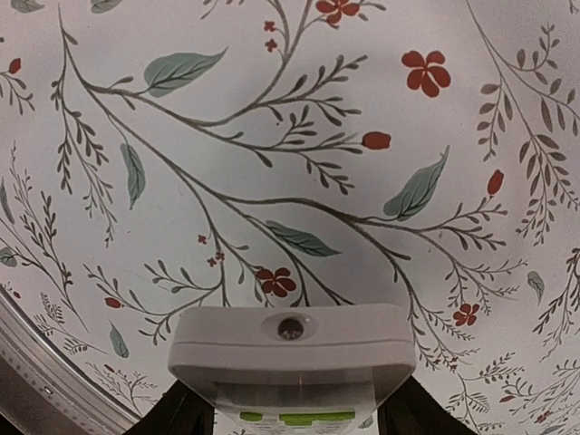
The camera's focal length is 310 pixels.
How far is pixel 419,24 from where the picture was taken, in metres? 0.081 metres.
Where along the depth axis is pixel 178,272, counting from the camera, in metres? 0.127 metres.
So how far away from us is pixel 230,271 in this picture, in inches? 4.9 inches.
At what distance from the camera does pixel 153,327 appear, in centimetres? 14.3 centimetres.
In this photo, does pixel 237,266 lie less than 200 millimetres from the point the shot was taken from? Yes.
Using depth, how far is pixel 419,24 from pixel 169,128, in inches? 3.7 inches.
